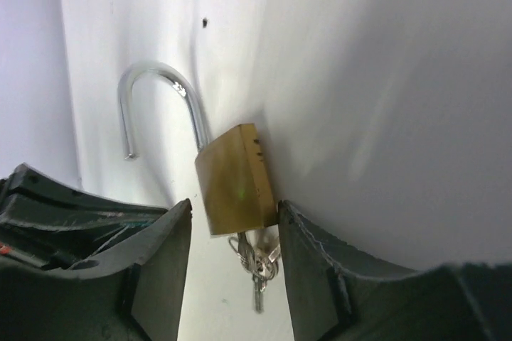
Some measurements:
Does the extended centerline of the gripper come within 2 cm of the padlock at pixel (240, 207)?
yes

